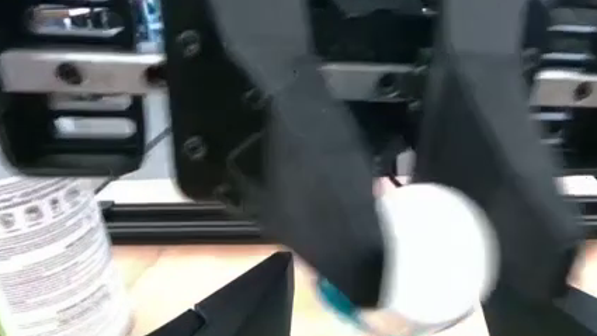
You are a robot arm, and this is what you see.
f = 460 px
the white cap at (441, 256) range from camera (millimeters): 59
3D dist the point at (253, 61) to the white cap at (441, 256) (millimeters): 48
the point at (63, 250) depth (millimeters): 352
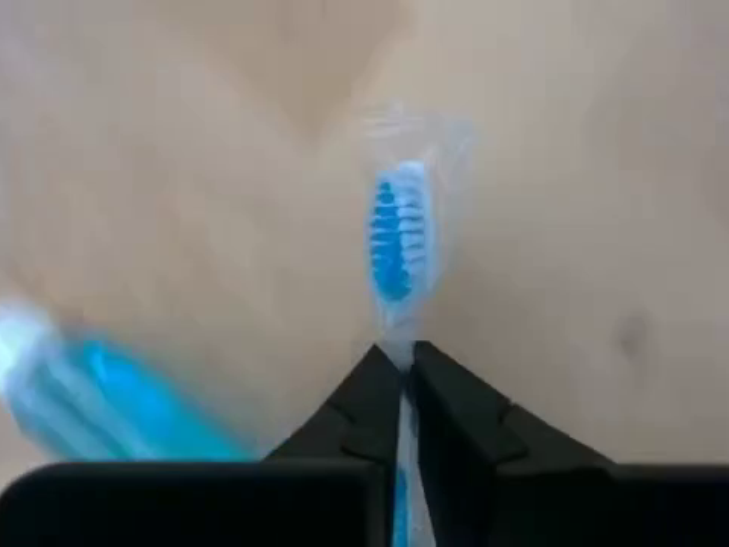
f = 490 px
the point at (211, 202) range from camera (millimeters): 139
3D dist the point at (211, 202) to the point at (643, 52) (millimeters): 116
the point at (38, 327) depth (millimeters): 148
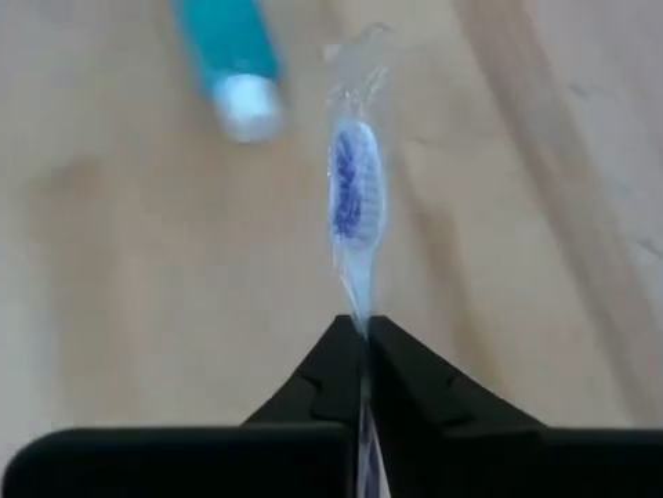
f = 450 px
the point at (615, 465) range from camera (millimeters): 35
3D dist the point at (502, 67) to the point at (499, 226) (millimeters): 65
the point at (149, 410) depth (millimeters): 188
